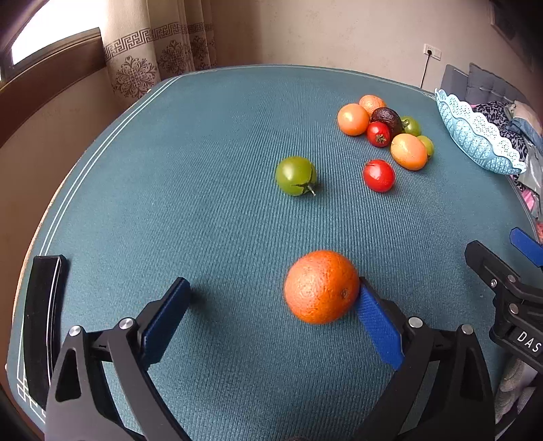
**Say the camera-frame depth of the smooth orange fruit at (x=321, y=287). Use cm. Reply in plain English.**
The smooth orange fruit at (x=321, y=287) lies at roughly 8.9 cm from the camera.

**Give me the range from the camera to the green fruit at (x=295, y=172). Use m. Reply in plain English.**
The green fruit at (x=295, y=172) appears at a camera distance of 0.141 m.

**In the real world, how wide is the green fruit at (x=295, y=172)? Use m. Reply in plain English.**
The estimated width of the green fruit at (x=295, y=172) is 0.030 m.

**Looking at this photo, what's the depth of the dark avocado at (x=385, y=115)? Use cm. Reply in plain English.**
Looking through the camera, the dark avocado at (x=385, y=115) is about 18.1 cm away.

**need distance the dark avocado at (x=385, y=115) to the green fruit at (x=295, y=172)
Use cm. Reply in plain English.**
As the crow flies, the dark avocado at (x=385, y=115) to the green fruit at (x=295, y=172) is 14.3 cm.

